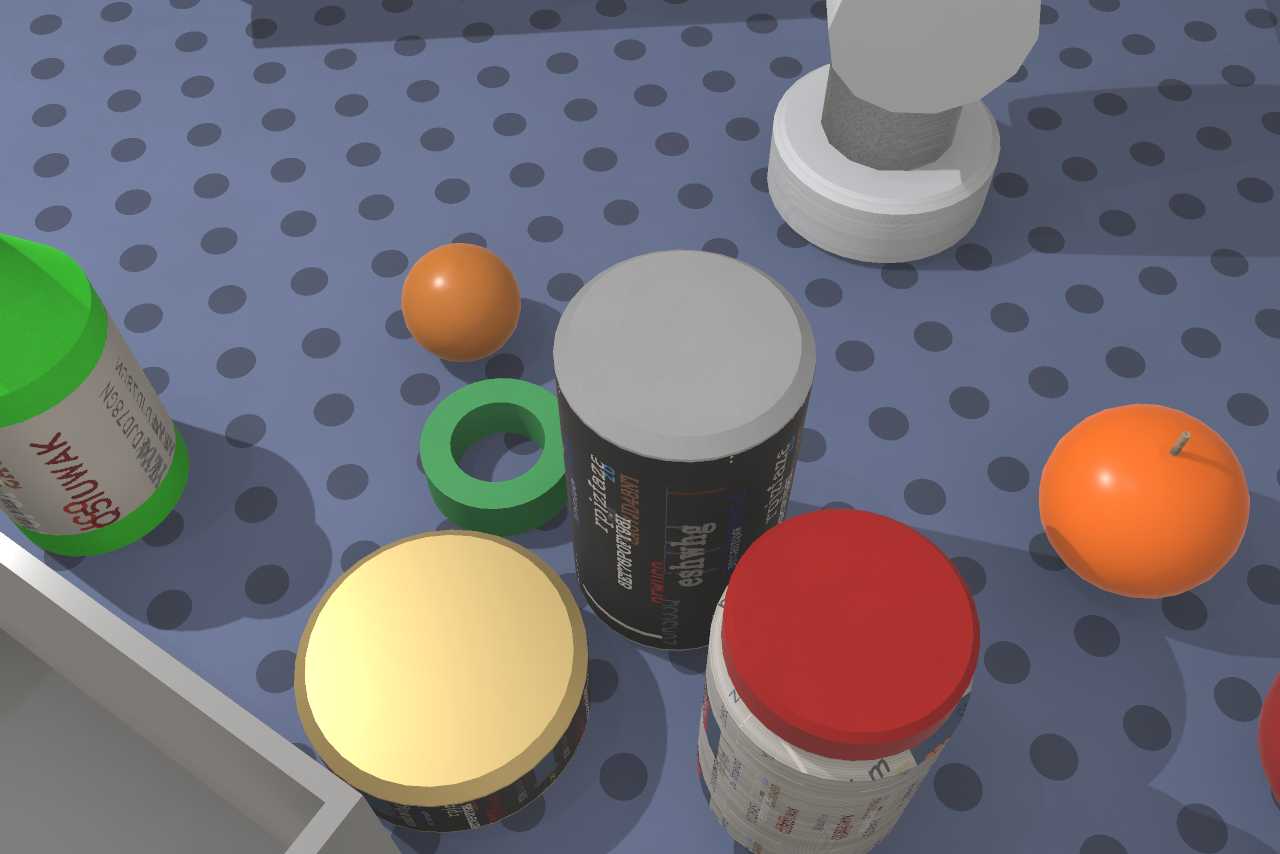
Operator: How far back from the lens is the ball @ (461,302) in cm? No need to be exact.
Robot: 41 cm
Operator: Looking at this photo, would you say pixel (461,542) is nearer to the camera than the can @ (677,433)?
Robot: No
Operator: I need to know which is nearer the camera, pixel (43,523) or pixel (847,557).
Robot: Pixel (847,557)
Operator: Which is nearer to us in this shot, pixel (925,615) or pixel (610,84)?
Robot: Pixel (925,615)
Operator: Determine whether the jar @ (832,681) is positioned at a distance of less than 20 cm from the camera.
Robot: No
